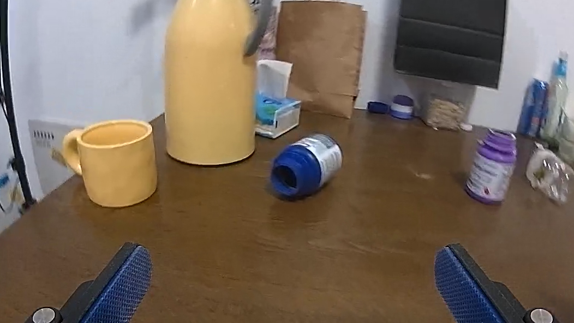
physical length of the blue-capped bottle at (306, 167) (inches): 3.9
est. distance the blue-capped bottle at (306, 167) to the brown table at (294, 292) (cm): 15.6
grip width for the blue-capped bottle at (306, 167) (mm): 65
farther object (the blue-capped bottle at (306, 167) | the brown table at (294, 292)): blue-capped bottle
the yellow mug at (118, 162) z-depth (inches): 12.8
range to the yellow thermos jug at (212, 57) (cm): 40.9
